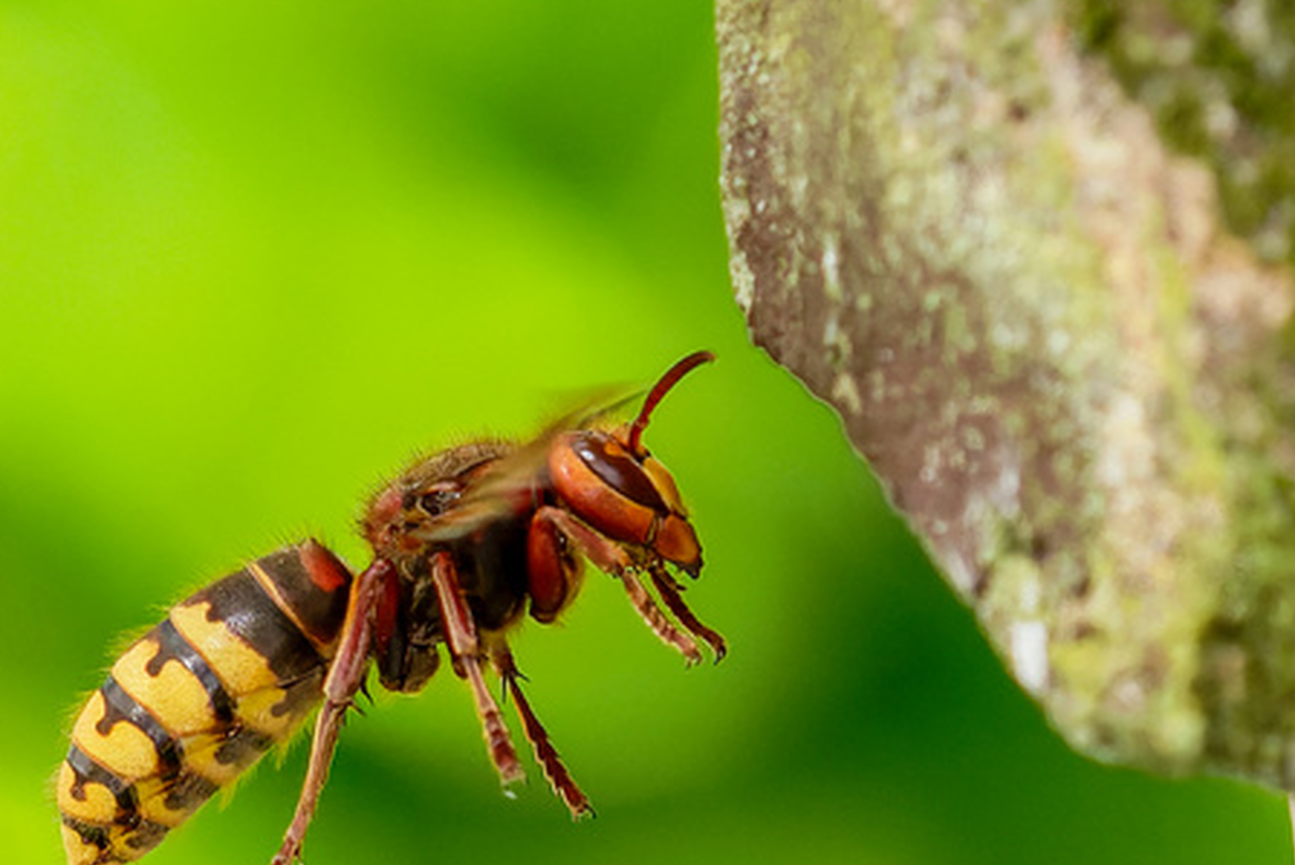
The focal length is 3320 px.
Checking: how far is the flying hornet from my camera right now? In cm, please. That's 12.4 cm.
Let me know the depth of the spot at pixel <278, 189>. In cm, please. Estimated at 15.5 cm.
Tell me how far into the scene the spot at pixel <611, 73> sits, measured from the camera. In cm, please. Estimated at 15.6 cm.
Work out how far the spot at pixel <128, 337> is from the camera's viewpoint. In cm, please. I'd estimate 15.6 cm.
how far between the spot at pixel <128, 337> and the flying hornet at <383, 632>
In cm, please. approx 3.9 cm
